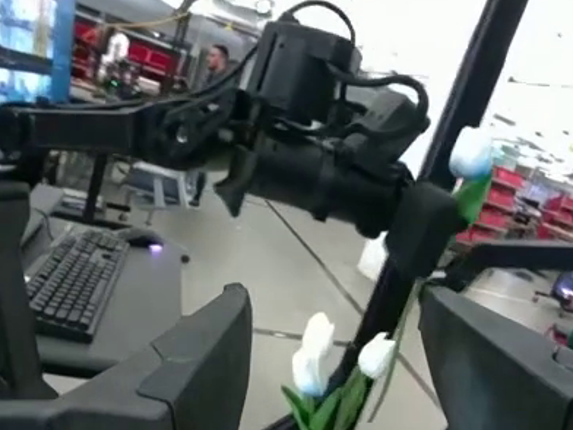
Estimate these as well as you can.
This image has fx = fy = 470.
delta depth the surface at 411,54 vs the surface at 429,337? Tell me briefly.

About 459cm.

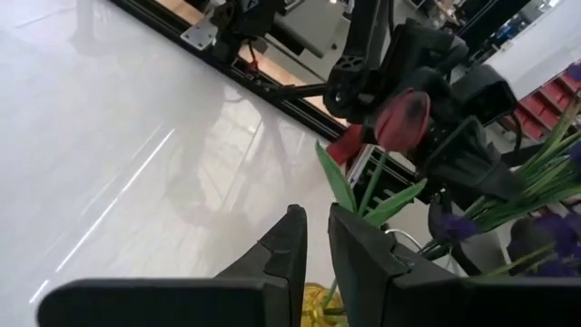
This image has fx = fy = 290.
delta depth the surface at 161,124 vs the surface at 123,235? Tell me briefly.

About 12cm.

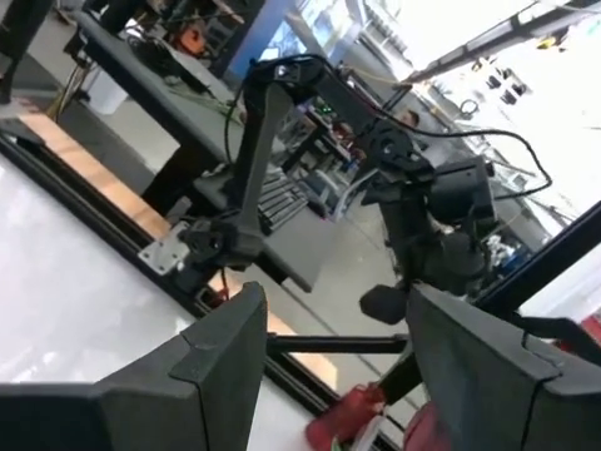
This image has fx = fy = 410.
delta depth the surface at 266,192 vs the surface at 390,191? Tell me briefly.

About 56cm.

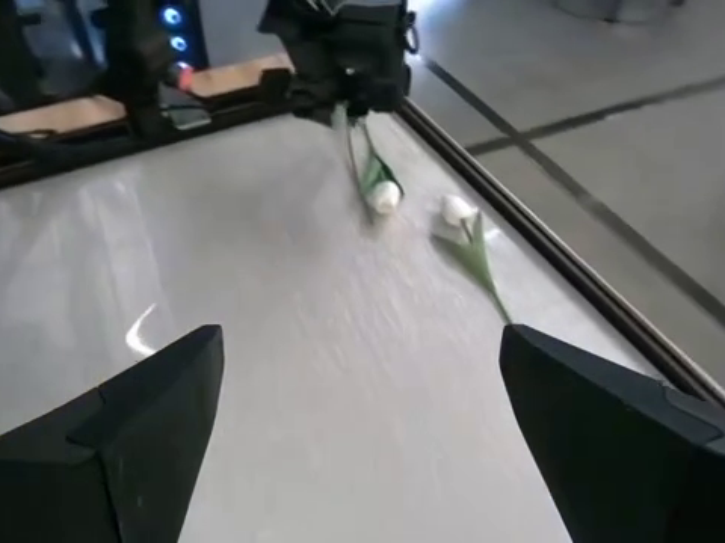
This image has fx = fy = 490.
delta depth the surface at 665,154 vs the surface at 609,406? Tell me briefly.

About 216cm.

